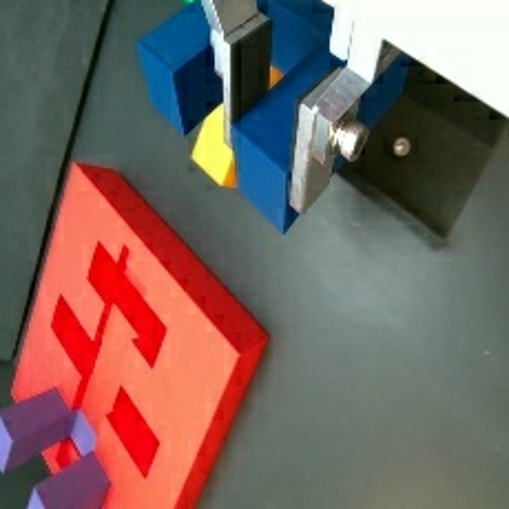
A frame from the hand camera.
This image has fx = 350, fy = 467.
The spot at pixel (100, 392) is 44 millimetres above the table.
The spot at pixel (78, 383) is 54 millimetres above the table.
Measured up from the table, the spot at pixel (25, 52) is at 57 millimetres.
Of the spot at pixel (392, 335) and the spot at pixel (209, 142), the spot at pixel (209, 142) is higher.
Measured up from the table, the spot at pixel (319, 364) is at 0 millimetres.
